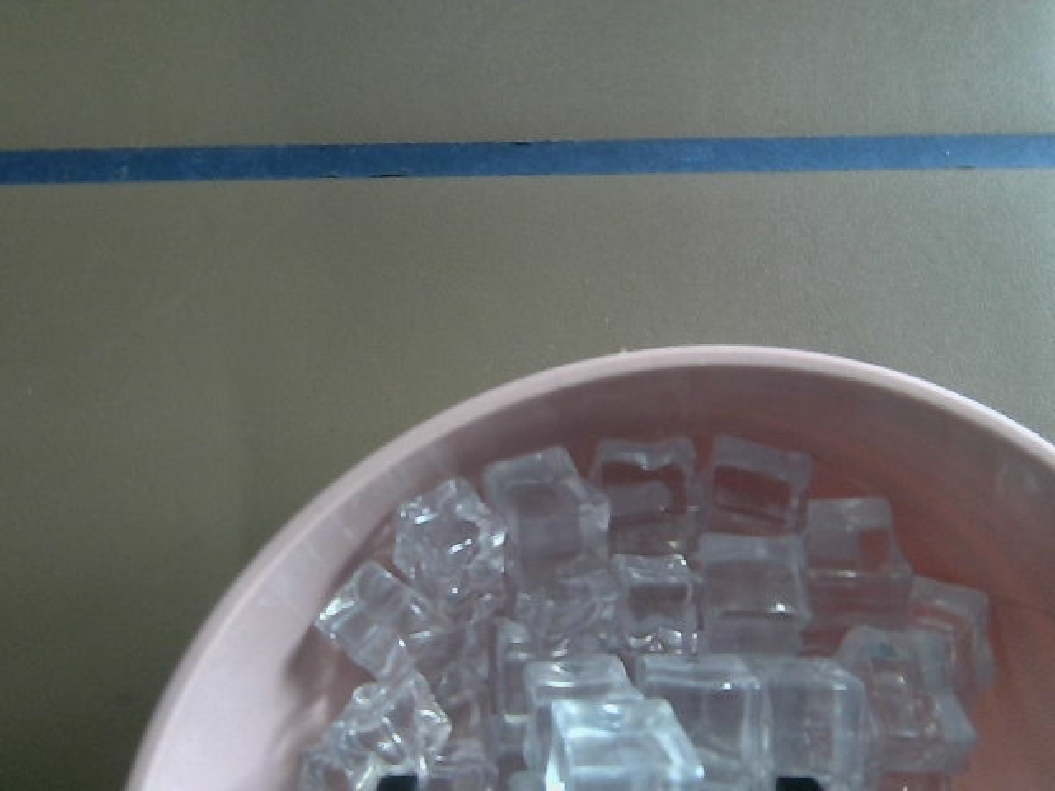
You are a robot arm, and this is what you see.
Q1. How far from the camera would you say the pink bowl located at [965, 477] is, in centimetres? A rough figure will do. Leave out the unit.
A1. 15

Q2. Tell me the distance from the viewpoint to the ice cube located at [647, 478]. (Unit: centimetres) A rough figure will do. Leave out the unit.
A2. 18

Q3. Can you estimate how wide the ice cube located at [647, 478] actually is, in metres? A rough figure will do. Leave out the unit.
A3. 0.02

